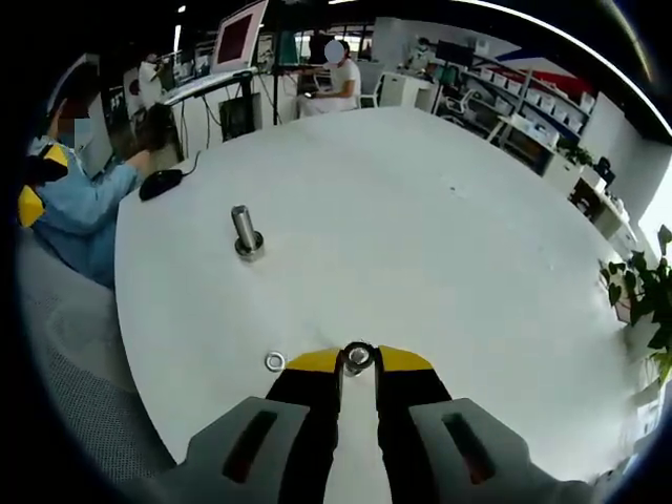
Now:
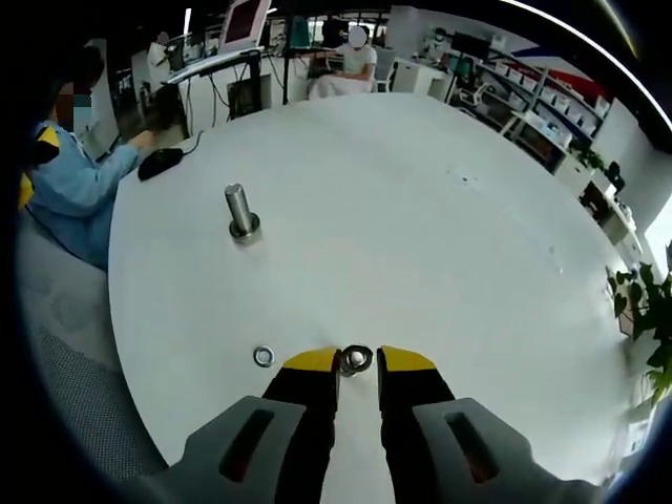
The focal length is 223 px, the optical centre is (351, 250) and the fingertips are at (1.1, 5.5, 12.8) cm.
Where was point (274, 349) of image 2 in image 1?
[284, 355]
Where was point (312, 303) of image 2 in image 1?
[315, 310]
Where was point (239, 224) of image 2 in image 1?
[245, 241]
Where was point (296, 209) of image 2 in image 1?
[296, 225]
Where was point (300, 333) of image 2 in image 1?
[303, 337]
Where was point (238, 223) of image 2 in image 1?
[244, 240]
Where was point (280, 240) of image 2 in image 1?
[284, 255]
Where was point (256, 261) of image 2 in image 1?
[261, 276]
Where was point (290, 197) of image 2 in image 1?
[290, 215]
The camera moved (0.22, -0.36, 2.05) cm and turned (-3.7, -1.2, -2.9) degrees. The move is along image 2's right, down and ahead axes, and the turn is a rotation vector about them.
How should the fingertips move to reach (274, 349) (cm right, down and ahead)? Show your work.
Match in image 1: (284, 355)
Lens distortion: large, but it has little effect on this depth
With the camera's turn undone = (284, 355) rotated by (3.7, 1.2, 2.9) degrees = (286, 334)
Shift in y = 334 − 349 = -15 px
Pixels from centre = 334 − 250 = 84 px
Depth = (focal length × move down − pixels from centre × move ahead) / shift = (223 × (-0.36) − 84 × 2.05) / (-15) = (-80.28 − 172.2) / (-15) = -252.48 / (-15) = 16.8 cm
Right of the camera ≈ -6.6 cm
Down from the camera ≈ 8.5 cm
From the fingertips = (right, down, depth) − fingertips = (-6.6, 8.5, 16.8) − (1.1, 5.5, 12.8) = (-7.7, 3.0, 4.0) cm
If I closed now, would that point be between the fingertips? no
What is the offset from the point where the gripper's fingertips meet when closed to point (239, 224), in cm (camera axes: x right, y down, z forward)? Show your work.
Match in image 1: (245, 241)
Lens distortion: small
With the camera's turn undone = (245, 241) rotated by (3.7, 1.2, 2.9) degrees = (251, 221)
Shift in x = 251 − 239 = 12 px
Pixels from centre = 251 − 351 = -100 px
Depth = (focal length × move right − pixels from centre × move ahead) / shift = (223 × 0.22 − (-100) × 2.05) / 12 = (49.06 − (-205)) / 12 = 254.06 / 12 = 21.2 cm
Right of the camera ≈ -11.8 cm
Down from the camera ≈ -2.7 cm
From the fingertips = (right, down, depth) − fingertips = (-11.8, -2.7, 21.2) − (1.1, 5.5, 12.8) = (-12.9, -8.2, 8.4) cm
If I closed now, would that point be between the fingertips? no
